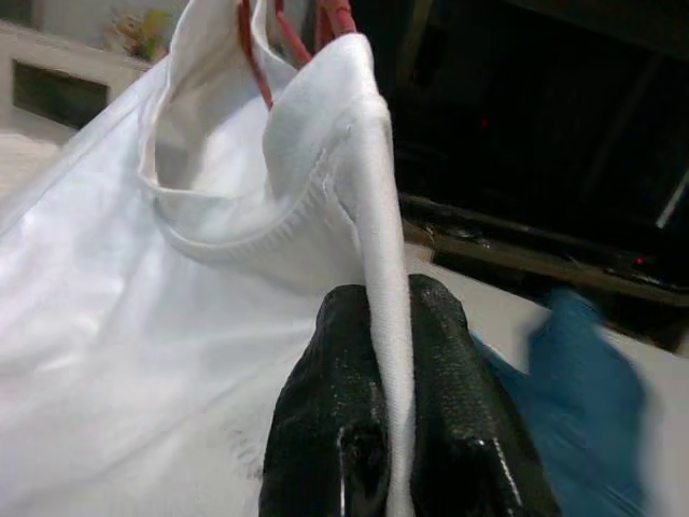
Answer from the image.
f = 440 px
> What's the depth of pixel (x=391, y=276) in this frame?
6.9 cm
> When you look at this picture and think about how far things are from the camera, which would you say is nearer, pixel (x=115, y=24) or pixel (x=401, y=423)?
Pixel (x=401, y=423)
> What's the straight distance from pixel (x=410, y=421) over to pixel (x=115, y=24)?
137.8 cm
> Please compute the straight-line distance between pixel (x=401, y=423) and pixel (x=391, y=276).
2.2 cm
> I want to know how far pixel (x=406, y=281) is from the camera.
7.0 cm
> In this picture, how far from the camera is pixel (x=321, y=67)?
8.6 cm
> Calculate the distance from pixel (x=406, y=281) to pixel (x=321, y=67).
4.7 cm
